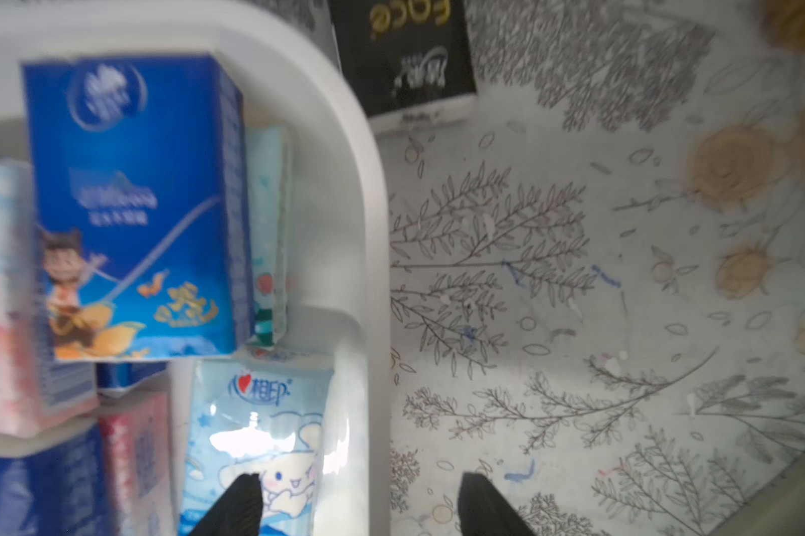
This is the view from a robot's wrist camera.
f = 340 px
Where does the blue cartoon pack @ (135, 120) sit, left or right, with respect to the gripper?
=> left
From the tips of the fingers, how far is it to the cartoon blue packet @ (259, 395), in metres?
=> 0.052 metres
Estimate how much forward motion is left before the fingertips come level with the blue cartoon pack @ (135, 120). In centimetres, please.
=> 3.1 centimetres
